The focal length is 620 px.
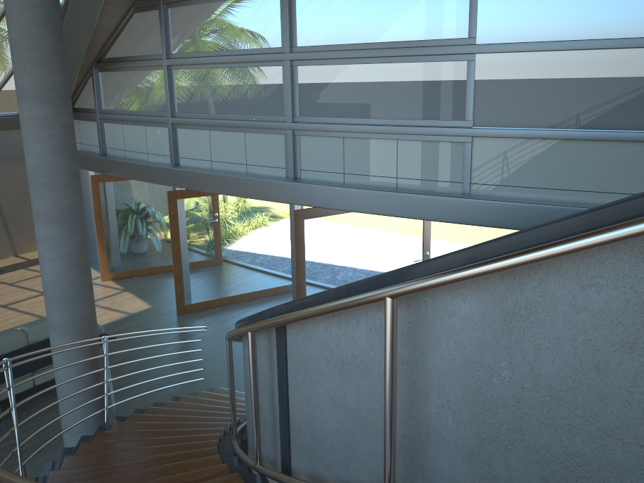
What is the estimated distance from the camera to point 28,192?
43.9 ft

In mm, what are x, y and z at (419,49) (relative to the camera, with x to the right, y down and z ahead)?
(1089, -2146, 6943)

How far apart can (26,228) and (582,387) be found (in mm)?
13819

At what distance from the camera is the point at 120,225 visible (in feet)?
37.6

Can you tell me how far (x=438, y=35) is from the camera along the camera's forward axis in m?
6.85

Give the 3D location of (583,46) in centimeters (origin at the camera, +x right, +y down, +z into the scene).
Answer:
(257, -192, 609)

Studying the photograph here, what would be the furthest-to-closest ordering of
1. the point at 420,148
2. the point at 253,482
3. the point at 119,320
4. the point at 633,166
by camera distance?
the point at 119,320, the point at 420,148, the point at 633,166, the point at 253,482

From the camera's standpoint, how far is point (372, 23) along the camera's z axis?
7239 millimetres

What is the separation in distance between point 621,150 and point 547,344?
17.4 feet

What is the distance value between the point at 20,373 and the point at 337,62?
513 centimetres

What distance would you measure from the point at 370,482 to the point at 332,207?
5.64 meters

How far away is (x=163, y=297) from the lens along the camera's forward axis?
10.7 metres

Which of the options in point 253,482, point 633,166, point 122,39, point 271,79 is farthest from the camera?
point 122,39

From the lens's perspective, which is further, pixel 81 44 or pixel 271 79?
pixel 81 44

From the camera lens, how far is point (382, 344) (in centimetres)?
211

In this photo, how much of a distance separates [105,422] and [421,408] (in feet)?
13.8

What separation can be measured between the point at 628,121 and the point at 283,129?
414cm

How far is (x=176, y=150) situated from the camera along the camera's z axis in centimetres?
990

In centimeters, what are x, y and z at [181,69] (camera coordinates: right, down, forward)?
(-213, -260, 939)

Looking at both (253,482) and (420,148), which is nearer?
(253,482)

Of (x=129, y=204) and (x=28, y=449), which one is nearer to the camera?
(x=28, y=449)

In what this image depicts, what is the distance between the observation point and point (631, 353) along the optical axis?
58.0 inches

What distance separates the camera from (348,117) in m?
7.72
